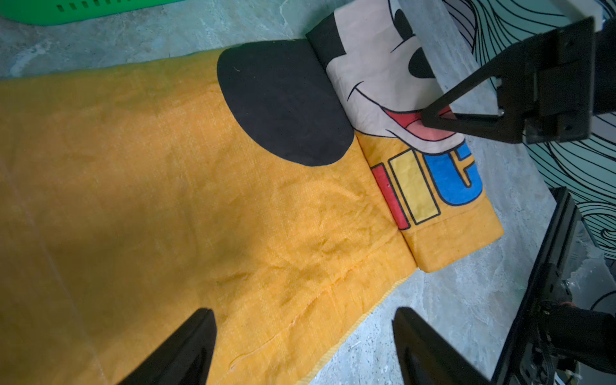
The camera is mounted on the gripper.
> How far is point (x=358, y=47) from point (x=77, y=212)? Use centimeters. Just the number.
27.5
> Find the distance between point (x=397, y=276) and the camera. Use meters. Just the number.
0.225
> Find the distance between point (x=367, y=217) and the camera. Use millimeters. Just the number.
221
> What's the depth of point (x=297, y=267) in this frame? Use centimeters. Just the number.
18.4
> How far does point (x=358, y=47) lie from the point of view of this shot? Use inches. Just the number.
9.1
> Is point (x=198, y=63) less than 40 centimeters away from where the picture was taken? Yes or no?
Yes
